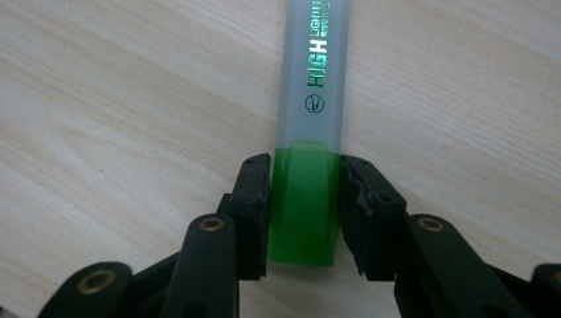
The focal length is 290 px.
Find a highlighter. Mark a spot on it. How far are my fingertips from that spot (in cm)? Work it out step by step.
Where the fingertips would meet: at (302, 175), depth ≈ 11.2 cm
Highlighter: at (304, 219), depth ≈ 9.0 cm
Forward = object depth - fingertip depth = 9.0 - 11.2 = -2.2 cm
Right of the fingertips ≈ -0.1 cm
Down from the fingertips ≈ 1.2 cm
Straight-line distance = √(forward² + right² + down²) = √((-2.2)² + (-0.1)² + 1.2²) = 2.5 cm
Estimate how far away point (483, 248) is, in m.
0.11
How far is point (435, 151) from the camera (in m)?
0.12
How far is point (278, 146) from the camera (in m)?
0.09
